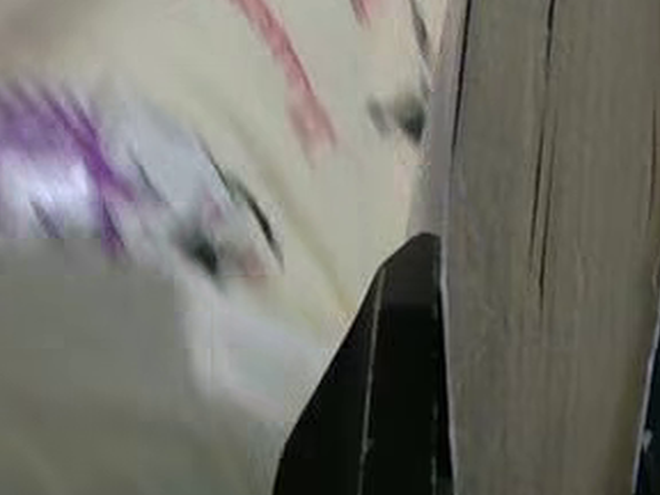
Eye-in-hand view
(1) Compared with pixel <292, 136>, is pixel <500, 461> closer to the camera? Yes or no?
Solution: yes
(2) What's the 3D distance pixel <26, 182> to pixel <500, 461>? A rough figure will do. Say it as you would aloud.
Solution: thirty-three centimetres
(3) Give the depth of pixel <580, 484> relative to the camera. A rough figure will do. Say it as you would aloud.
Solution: seven centimetres
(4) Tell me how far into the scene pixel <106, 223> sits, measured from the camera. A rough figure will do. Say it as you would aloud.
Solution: thirty-seven centimetres
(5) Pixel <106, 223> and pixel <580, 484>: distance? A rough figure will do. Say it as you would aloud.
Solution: thirty-two centimetres
